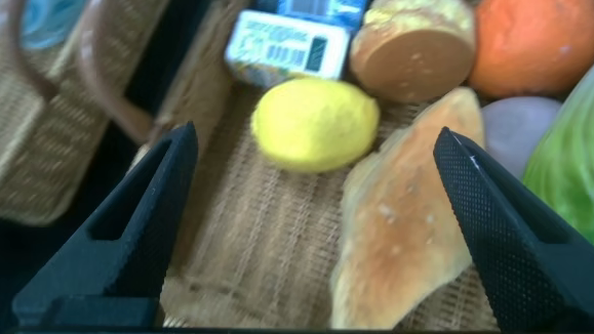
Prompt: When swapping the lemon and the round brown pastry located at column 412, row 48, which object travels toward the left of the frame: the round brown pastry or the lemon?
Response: the round brown pastry

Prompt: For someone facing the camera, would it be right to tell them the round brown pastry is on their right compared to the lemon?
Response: no

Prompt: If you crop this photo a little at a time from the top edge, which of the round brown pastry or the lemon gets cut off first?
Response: the round brown pastry

